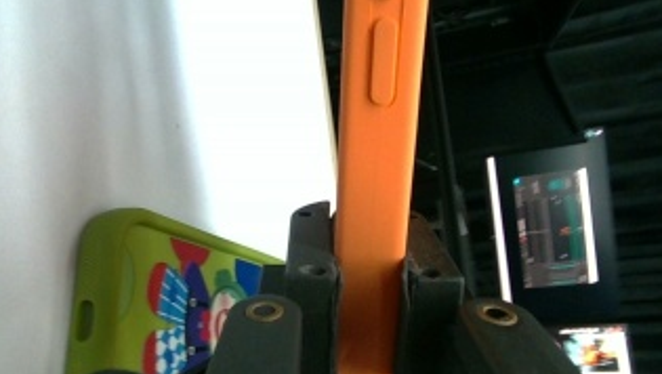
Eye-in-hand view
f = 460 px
Between the point at 513,146 and the point at 293,190, which is at greater depth?
point at 513,146

Please determine how far apart the point at 488,87 and the point at 51,7 are. Measure in inches. Round it. Leave out the unit.
45

what depth is the point at 488,87 at
Measure in inches. Round it. Leave out the unit.
45

What's the depth of the point at 51,7 in this frame (inches)? Round it. Leave out the unit.
5

Need the closer of the point at 57,316 and the point at 654,282 to the camera.
point at 57,316

How far does the point at 633,68 lie from the point of view of this shot (inches)? Round it. Leave out the unit.
52

How much distance lies between the point at 513,146 and the point at 57,316, point to point (inches)? Round it. Leave out the unit.
44

